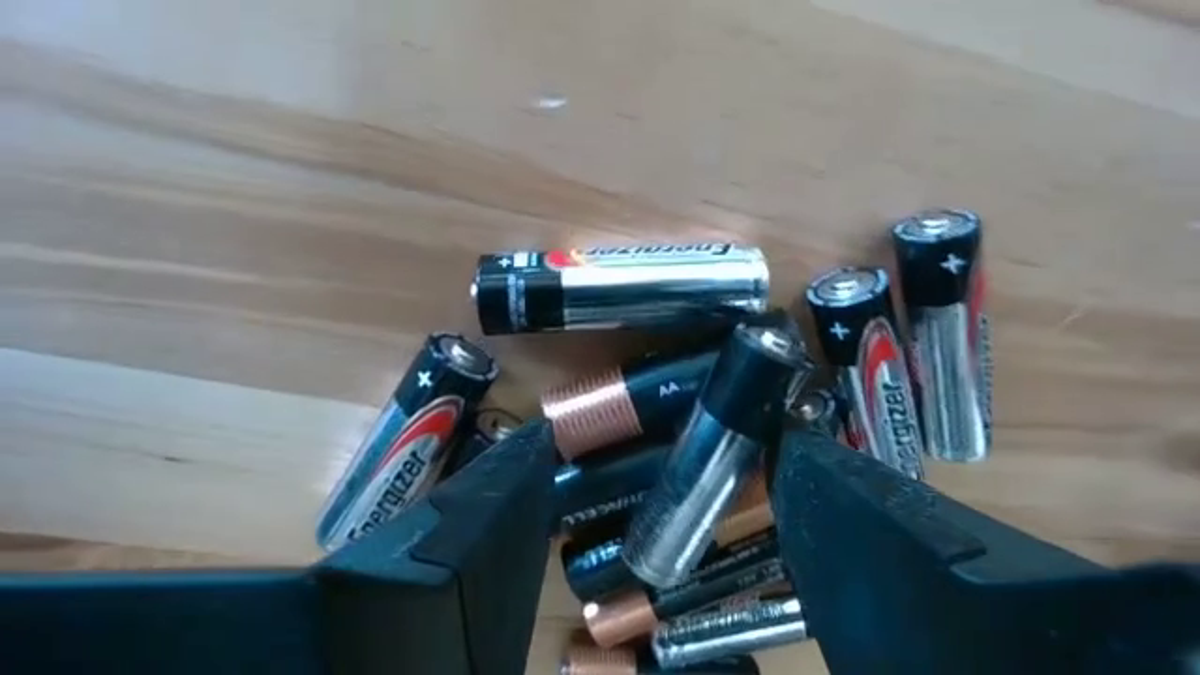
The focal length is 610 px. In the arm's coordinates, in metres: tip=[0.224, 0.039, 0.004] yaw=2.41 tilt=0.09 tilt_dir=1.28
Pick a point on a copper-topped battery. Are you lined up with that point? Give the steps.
Copper-topped battery: at (621, 404)
Where the gripper would land: (669, 441)
Gap right in the picture ~ -0.009 m
Gap up in the picture ~ 0.005 m
Picture right, in the arm's axes = (cos(yaw), sin(yaw)) = (cos(2.41), sin(2.41)) = (-0.744, 0.668)
Picture up, in the arm's axes = (-sin(yaw), cos(yaw)) = (-0.668, -0.744)
Move = gap right * picture right + gap up * picture up = -0.009 * (-0.744, 0.668) + 0.005 * (-0.668, -0.744) = (0.003, -0.010) m
New position = tip + move = (0.224, 0.039) + (0.003, -0.010) = (0.227, 0.029) m
Distance to move = sqrt(0.003**2 + (-0.010)**2) = 0.010 m
Lined up (within 0.02 m)? 0.010 < 0.02, so yes
